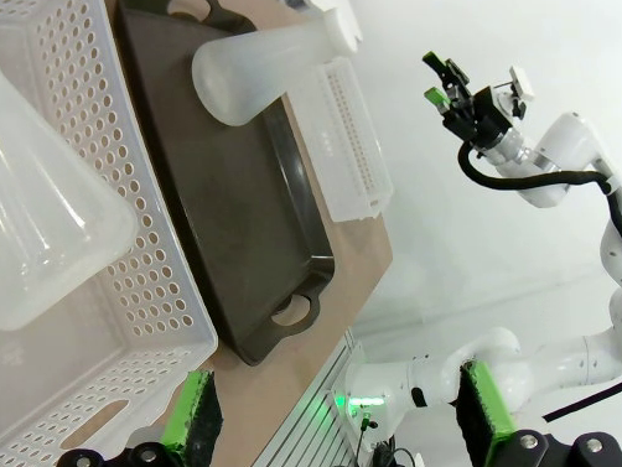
Prompt: The point at x=435, y=446 — depth in millimeters? Digits only.
Response: 1631

Prompt: Range to the point at x=268, y=152 in millimeters? Digits only.
Response: 591

Prompt: Between the point at x=172, y=364 and the point at x=509, y=24, which is further from where the shot was taken?
Response: point at x=509, y=24

Prompt: From the camera's point of view, is the point at x=97, y=112 or the point at x=252, y=47 farther away?
Response: point at x=252, y=47

Prompt: Tell me how far into the scene the point at x=530, y=240 sits, measured from the camera. [millimeters] Digits only.
Response: 1709

Prompt: I want to know how far the point at x=252, y=47 is from the point at x=97, y=112. [millimeters] Digits only.
Response: 218

